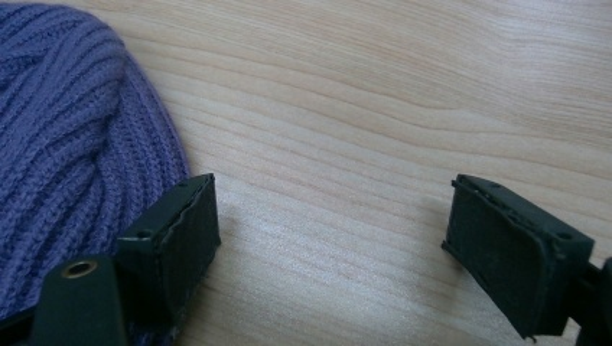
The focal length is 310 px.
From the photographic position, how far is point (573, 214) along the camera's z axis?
10.7 centimetres

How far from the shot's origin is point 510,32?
14.3 centimetres

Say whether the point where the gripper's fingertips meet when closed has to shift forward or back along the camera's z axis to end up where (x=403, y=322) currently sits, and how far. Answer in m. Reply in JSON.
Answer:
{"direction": "back", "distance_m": 0.019}

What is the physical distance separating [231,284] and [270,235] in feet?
0.064

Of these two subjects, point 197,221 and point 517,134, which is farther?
point 517,134

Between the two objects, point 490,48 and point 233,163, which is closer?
point 233,163

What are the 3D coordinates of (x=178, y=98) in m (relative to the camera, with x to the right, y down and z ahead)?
(-0.052, -0.030, 0.128)

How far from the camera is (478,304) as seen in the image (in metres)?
0.095

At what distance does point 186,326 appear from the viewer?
9.4 cm

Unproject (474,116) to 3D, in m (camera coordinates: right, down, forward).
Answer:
(0.067, -0.023, 0.124)

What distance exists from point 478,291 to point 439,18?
12.1cm

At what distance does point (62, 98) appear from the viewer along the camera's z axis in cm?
9.7

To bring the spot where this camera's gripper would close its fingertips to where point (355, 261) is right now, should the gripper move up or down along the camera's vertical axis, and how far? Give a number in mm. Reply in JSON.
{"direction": "down", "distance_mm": 22}

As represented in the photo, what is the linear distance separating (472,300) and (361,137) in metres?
0.065

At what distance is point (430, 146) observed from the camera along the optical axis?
4.66 inches

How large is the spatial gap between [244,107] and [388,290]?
8.6cm

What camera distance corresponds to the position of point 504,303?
70mm

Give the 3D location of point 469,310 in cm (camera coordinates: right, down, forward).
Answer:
(5.0, 4.2, 9.4)

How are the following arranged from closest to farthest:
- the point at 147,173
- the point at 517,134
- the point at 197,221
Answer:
1. the point at 197,221
2. the point at 147,173
3. the point at 517,134

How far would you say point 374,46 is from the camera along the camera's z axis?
0.139 meters

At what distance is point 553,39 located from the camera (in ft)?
0.460

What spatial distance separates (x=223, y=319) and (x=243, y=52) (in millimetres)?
107

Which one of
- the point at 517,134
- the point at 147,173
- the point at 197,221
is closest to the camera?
the point at 197,221

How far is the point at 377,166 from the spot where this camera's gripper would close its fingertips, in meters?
0.020

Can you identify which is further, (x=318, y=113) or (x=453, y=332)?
(x=318, y=113)

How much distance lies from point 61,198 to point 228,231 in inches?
1.86

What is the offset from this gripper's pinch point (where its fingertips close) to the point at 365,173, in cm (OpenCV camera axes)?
(1.3, -0.6, 0.2)
